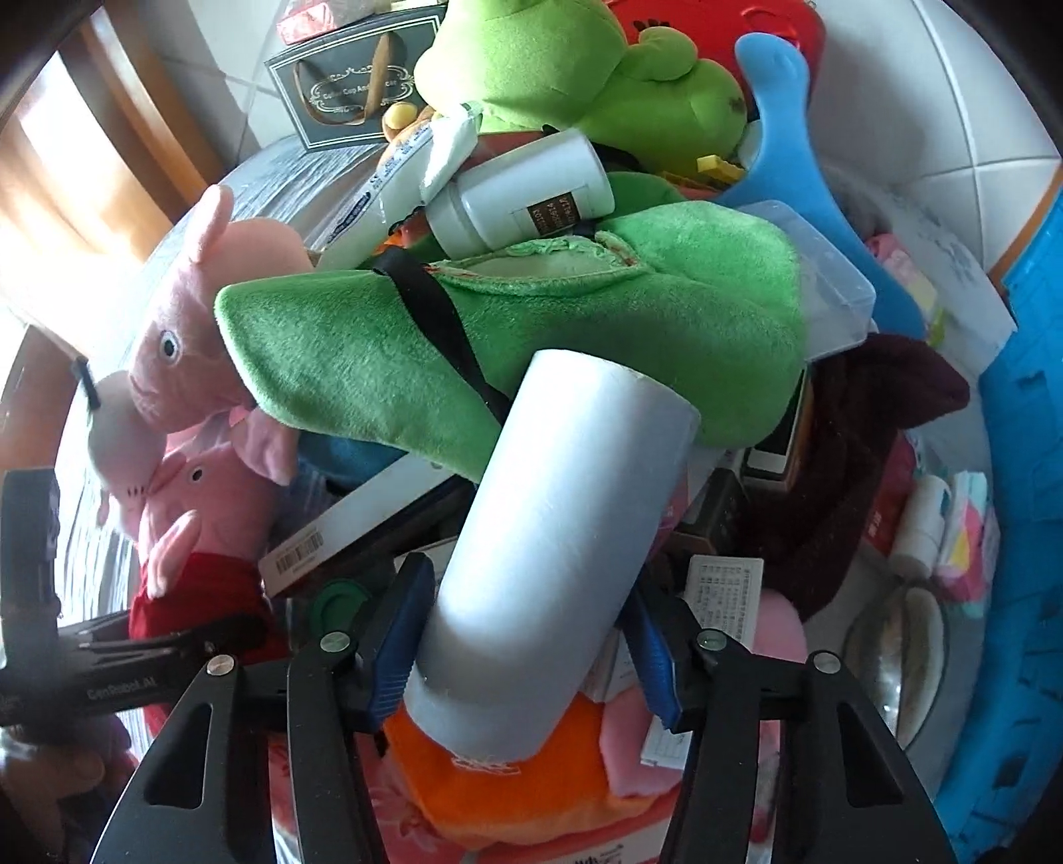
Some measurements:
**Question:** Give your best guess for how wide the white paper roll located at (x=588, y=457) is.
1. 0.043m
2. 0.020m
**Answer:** 1. 0.043m

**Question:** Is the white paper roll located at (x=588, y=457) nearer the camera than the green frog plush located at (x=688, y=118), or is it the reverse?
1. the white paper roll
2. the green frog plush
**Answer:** 1. the white paper roll

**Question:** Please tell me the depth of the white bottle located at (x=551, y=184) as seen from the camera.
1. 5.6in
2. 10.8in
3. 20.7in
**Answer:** 1. 5.6in

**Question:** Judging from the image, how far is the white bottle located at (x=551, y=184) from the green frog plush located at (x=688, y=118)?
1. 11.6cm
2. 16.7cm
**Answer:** 1. 11.6cm

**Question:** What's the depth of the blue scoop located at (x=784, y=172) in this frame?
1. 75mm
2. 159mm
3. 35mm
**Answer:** 2. 159mm

